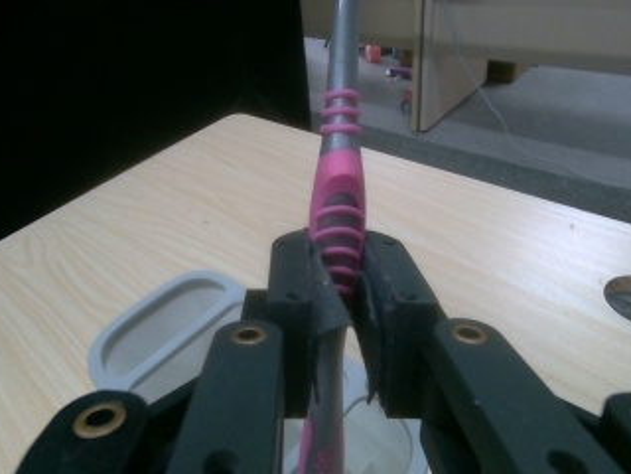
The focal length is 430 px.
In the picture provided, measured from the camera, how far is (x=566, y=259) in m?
0.352

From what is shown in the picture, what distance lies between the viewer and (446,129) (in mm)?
1776

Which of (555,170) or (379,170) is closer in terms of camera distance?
(379,170)

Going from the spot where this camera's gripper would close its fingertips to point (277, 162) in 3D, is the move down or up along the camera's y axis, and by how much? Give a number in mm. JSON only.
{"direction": "up", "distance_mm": 95}

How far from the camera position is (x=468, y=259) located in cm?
36.3

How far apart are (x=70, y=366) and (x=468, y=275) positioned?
322 millimetres

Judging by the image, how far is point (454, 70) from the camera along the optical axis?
5.944ft

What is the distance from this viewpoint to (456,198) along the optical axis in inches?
16.80

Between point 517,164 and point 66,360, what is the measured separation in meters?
1.541

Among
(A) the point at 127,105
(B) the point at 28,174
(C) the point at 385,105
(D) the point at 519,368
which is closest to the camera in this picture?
(D) the point at 519,368

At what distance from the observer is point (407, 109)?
1942 mm

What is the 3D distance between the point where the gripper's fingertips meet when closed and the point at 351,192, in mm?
25

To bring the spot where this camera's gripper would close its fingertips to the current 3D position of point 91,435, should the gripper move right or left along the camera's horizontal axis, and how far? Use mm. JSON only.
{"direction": "left", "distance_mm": 31}

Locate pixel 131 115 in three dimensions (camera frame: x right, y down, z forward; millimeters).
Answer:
(-321, -211, 728)

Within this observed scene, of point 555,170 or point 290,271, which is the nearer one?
point 290,271

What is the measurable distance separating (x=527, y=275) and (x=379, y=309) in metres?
0.305

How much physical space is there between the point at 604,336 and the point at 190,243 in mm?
346

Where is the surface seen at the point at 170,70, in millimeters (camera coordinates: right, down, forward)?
(-265, -305, 768)

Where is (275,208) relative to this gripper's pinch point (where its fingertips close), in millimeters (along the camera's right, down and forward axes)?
(-45, -36, 334)

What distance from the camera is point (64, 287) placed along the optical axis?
39.1cm

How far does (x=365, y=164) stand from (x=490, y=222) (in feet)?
0.505

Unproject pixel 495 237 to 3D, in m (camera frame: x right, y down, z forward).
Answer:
(0.156, 0.001, 0.380)

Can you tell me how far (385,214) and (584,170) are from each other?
1344 mm

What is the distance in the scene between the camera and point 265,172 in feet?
1.644

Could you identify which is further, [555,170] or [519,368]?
[555,170]

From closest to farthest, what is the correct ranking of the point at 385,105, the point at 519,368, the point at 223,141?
the point at 519,368, the point at 223,141, the point at 385,105

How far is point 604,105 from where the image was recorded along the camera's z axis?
69.51 inches
